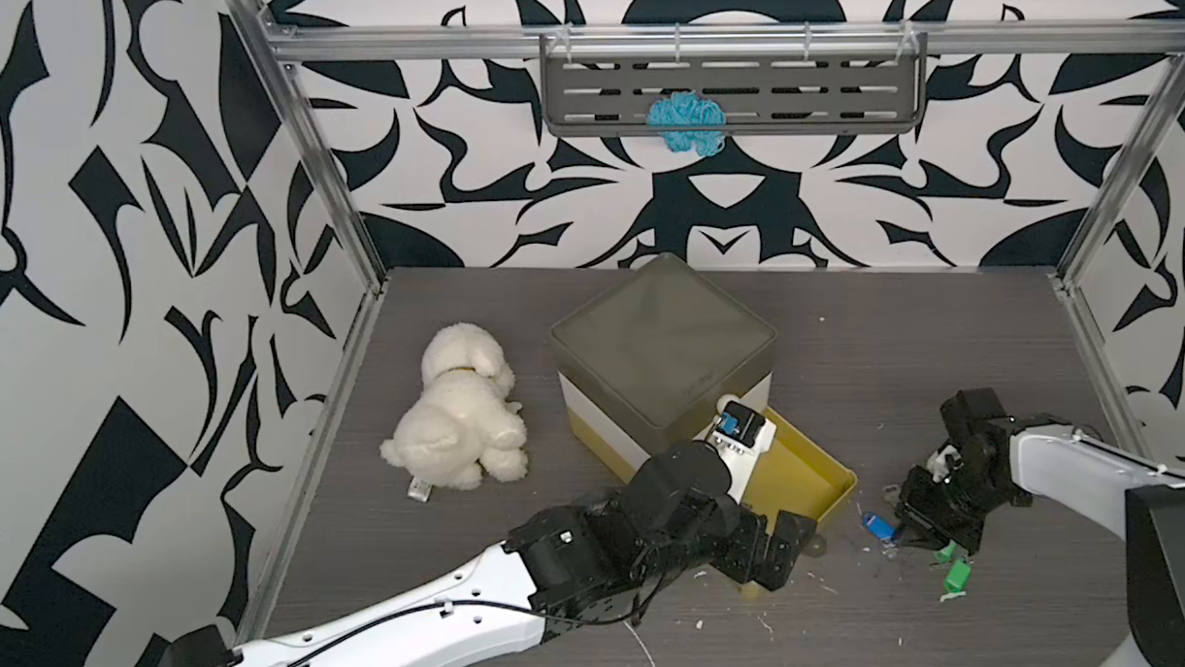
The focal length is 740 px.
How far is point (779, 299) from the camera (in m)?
1.247
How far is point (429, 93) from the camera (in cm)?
101.4
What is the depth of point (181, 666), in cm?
42.2
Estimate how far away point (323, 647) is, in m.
0.438
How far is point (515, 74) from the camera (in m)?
0.998
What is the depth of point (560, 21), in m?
0.943
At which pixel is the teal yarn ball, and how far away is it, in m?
(681, 107), 0.927 m
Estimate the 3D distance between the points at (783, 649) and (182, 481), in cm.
69.8
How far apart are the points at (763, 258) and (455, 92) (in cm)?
54.5
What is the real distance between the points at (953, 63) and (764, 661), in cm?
80.6
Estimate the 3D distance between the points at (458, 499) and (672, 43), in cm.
64.5
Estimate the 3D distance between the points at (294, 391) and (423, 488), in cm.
26.6
